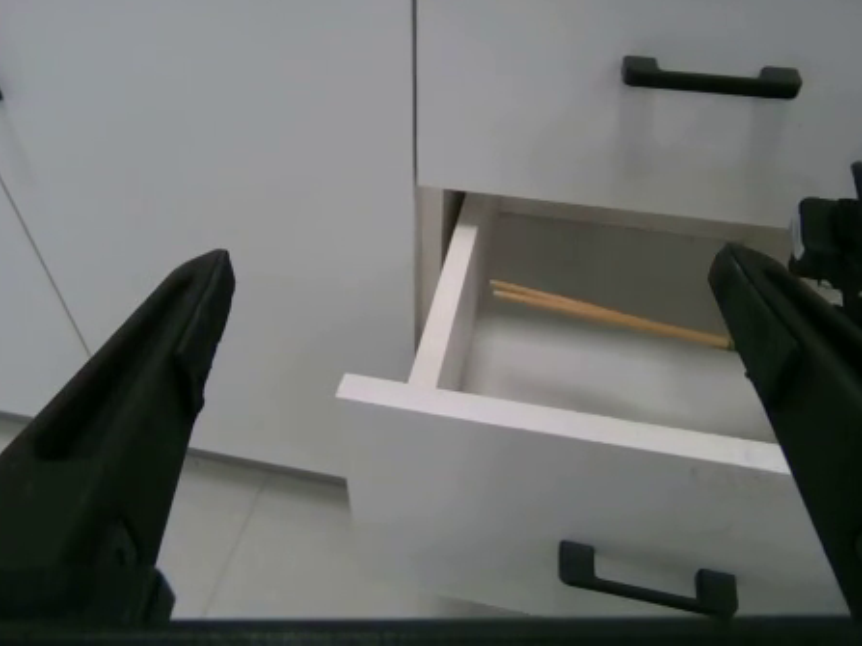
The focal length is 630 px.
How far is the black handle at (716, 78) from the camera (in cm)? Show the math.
Physical size ≈ 10.3 cm
Edge pixels: (621, 70), (800, 85)
Apparent size = √((800 - 621)² + (85 - 70)²) = 180 px
Depth = focal length · physical size / apparent size = 630 · 10.3 / 180 = 36.0 cm
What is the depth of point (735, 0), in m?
0.362
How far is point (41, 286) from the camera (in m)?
0.640
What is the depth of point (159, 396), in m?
0.094
